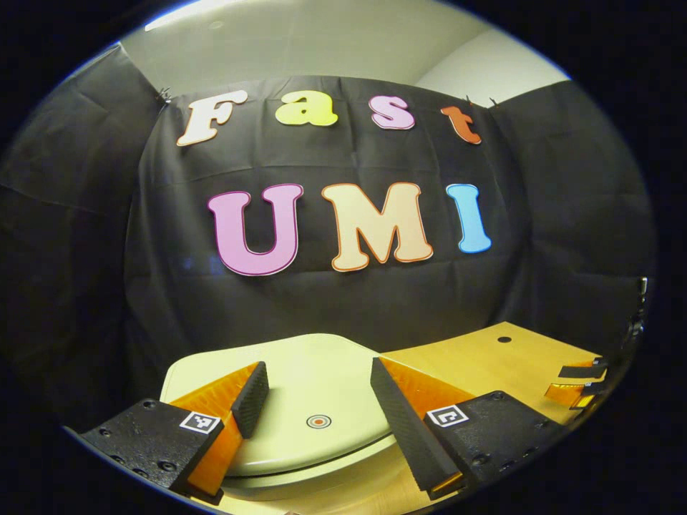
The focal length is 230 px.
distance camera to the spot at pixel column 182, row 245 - 0.59 m
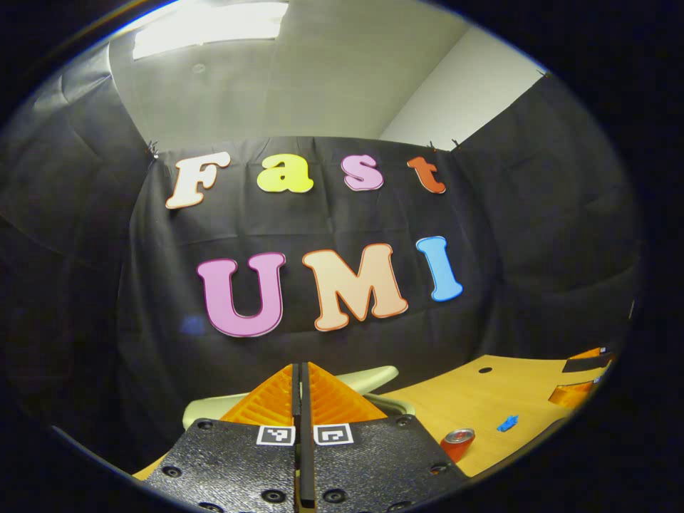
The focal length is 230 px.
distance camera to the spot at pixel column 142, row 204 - 0.65 m
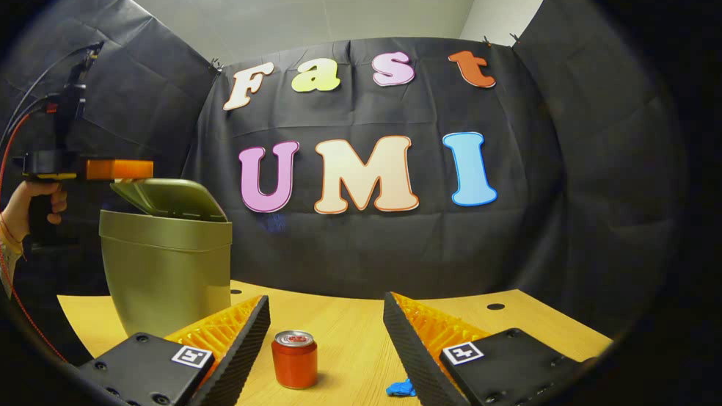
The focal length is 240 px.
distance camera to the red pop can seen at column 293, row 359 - 0.22 m
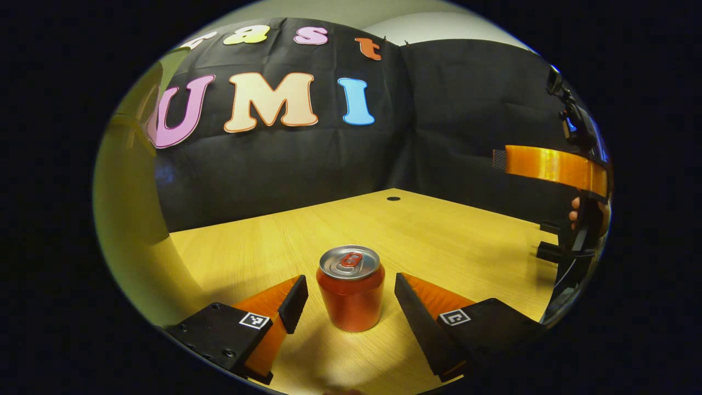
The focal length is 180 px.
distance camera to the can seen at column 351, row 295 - 0.11 m
